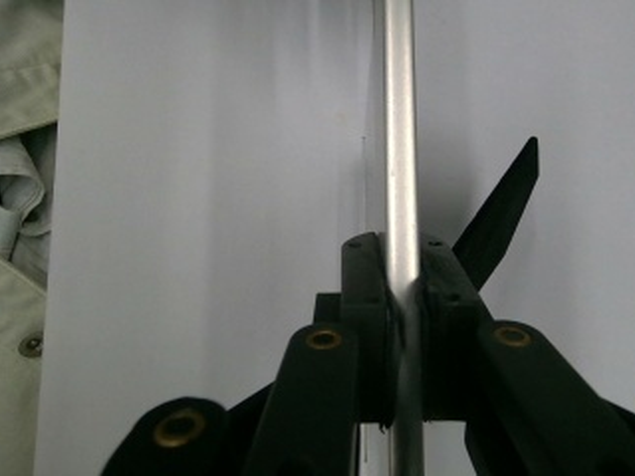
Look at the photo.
[request] What distance is the spot at pixel <465, 346> from the camera at?
[reply] 74mm.
[request] Please tell me the depth of the spot at pixel <187, 165> as seen from the camera.
[reply] 264mm.
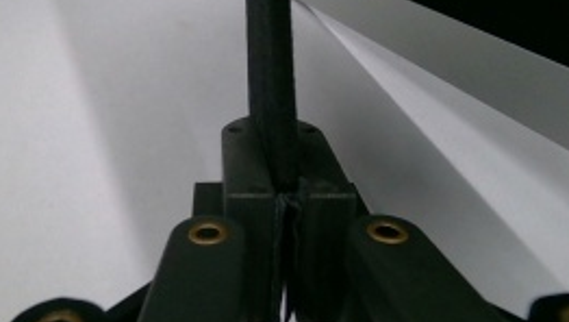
[request] What distance is the spot at pixel <224, 57> from the camera at?
[reply] 204mm.
[request] Please tell me the depth of the spot at pixel <324, 259> as seen from the camera.
[reply] 82mm.
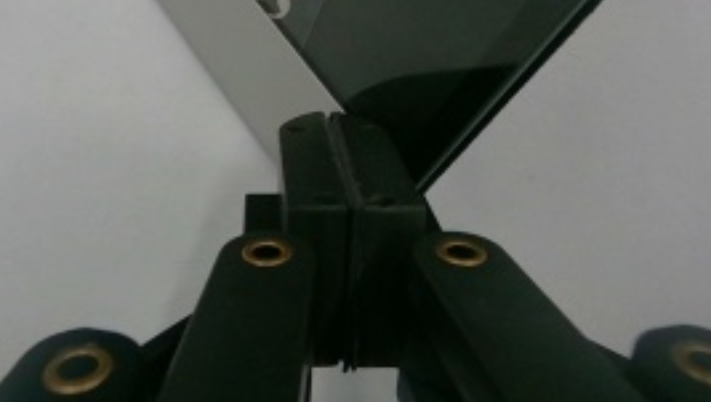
[request] What distance is the spot at pixel <587, 326> from the camera at?
[reply] 128mm.
[request] Please tell me the depth of the spot at pixel <414, 307> as seen from the camera.
[reply] 78mm.
